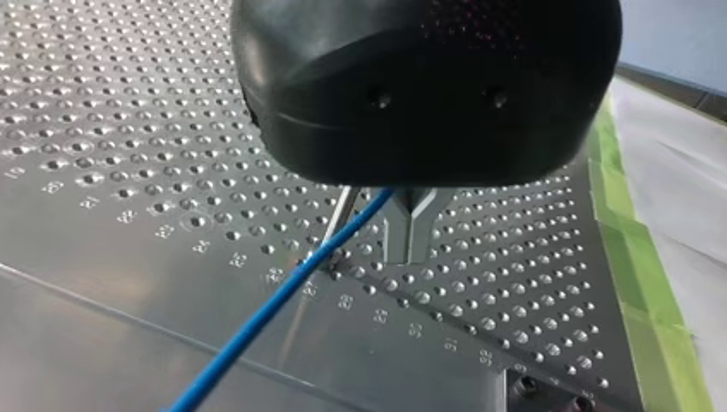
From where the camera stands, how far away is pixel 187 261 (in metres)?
0.258

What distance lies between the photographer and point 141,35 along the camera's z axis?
0.406m

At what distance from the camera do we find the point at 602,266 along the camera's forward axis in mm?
377

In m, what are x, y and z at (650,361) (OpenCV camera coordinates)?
(0.170, 0.084, 0.317)

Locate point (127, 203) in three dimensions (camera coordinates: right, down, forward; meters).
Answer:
(-0.126, -0.010, 0.273)

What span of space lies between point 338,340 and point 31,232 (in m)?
0.151

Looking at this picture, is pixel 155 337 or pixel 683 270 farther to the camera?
pixel 683 270

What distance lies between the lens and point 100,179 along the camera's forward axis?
0.919ft

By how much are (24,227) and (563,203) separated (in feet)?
1.214

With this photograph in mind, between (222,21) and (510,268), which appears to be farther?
(222,21)

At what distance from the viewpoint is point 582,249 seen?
1.267 feet

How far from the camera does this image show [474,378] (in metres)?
0.262

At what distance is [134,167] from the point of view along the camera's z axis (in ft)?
0.968

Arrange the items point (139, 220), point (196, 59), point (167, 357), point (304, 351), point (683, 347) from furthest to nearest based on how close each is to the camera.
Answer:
point (196, 59), point (683, 347), point (139, 220), point (304, 351), point (167, 357)

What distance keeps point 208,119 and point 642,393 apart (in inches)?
12.43

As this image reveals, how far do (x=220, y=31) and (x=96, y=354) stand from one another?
33.2 cm

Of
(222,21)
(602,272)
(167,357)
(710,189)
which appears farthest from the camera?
(710,189)

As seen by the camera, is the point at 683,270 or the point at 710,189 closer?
the point at 683,270

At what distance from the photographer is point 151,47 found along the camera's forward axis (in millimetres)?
398

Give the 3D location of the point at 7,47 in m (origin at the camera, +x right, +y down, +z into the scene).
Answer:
(-0.236, -0.114, 0.339)

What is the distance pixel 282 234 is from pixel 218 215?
0.036 meters

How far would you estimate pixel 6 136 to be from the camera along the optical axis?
0.280m

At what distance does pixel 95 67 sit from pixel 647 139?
58.5 cm
